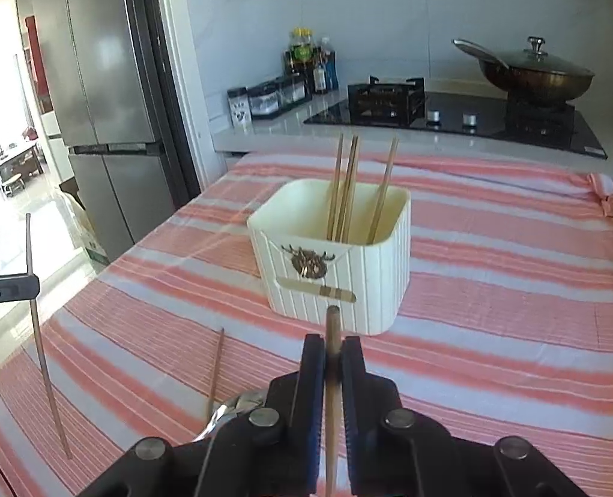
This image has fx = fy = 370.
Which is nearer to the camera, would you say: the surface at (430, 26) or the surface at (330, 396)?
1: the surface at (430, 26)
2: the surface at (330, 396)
2: the surface at (330, 396)
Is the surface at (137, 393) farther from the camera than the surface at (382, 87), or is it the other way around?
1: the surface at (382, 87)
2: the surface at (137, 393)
1: the surface at (382, 87)
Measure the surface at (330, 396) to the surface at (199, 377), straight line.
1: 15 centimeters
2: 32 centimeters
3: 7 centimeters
2: 32 centimeters
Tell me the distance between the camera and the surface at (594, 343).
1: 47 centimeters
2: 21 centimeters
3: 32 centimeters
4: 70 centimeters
3: 32 centimeters
